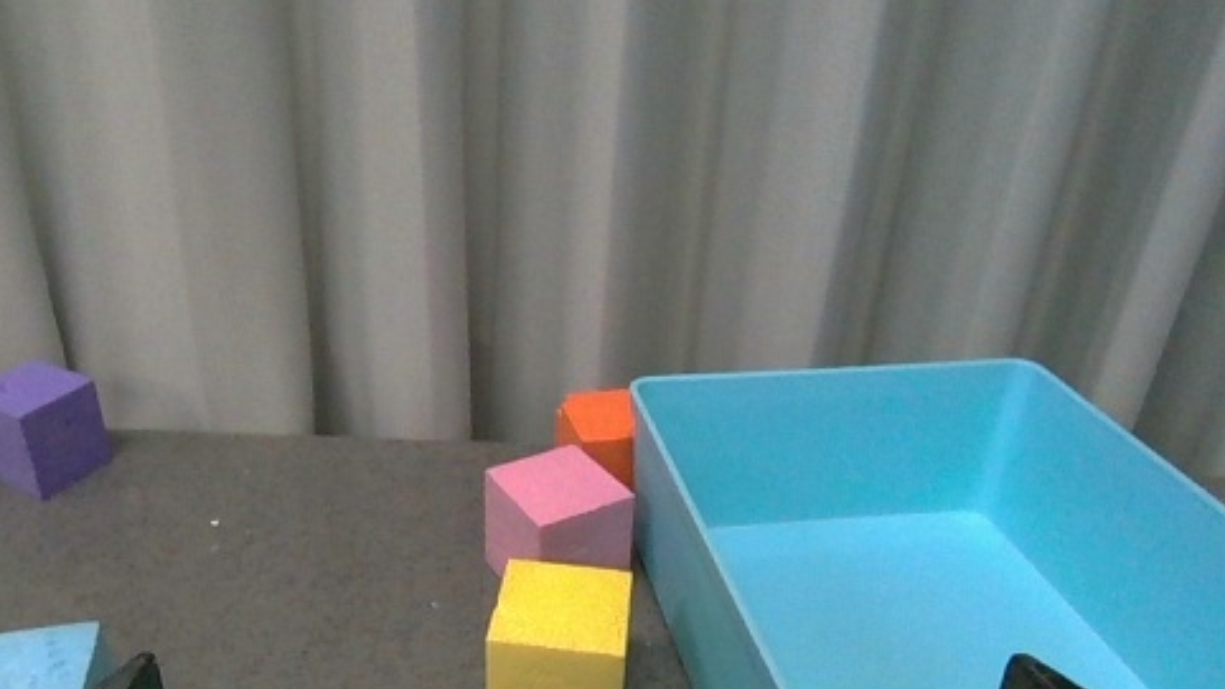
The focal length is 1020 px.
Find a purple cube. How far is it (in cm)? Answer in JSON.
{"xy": [36, 428], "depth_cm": 62.1}
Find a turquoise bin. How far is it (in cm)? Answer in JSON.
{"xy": [862, 532], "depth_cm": 60.2}
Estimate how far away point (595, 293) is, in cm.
65.9
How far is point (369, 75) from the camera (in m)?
0.590
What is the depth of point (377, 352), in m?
0.691
